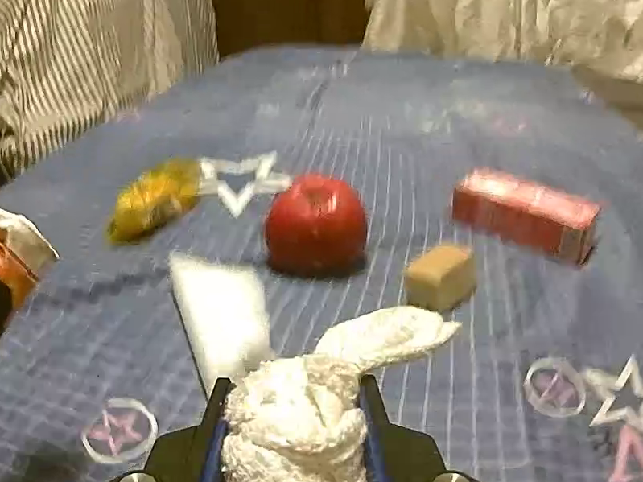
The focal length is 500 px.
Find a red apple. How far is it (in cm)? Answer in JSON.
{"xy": [315, 227], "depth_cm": 33.4}
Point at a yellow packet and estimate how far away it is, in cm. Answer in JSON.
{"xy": [163, 191], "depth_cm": 42.4}
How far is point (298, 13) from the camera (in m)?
2.354
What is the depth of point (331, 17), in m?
1.892
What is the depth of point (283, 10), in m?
2.355
